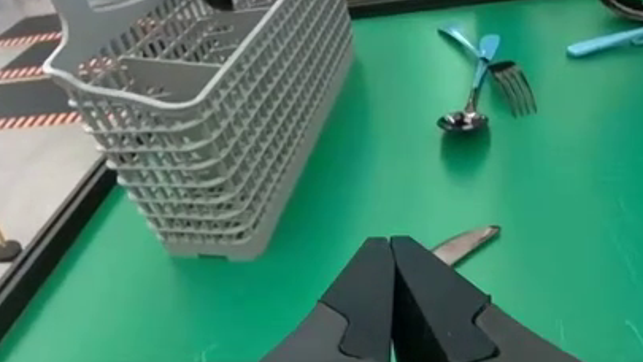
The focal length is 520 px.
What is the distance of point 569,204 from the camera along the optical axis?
0.342 m

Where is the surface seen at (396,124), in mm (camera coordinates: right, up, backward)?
(67, 51, -460)

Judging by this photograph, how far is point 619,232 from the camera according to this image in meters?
0.314

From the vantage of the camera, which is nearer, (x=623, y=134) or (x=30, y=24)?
(x=623, y=134)

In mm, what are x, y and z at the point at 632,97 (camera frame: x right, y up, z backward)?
(257, 69, -408)

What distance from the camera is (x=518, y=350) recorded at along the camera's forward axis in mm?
60

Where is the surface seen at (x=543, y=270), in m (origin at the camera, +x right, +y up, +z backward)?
(0.136, -0.055, -0.309)

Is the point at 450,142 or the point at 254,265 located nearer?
the point at 254,265

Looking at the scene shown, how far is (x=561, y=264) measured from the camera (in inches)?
12.15

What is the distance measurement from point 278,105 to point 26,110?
2.940 m

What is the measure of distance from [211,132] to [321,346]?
0.269 meters

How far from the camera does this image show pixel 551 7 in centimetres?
55.3

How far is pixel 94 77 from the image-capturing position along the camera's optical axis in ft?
1.114

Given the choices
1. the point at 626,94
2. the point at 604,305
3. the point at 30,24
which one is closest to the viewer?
the point at 604,305

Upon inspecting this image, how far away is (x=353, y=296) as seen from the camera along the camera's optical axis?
0.248 feet

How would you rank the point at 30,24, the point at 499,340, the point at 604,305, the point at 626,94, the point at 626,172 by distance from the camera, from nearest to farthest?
the point at 499,340, the point at 604,305, the point at 626,172, the point at 626,94, the point at 30,24

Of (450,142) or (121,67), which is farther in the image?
(450,142)

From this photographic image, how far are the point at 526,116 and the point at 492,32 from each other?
0.161 meters

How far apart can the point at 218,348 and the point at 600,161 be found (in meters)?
0.296

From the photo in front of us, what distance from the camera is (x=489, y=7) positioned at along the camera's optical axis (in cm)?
58.8

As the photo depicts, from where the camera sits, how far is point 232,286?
36.3 cm

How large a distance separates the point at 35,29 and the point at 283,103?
4235mm

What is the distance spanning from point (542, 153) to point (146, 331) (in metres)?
0.313
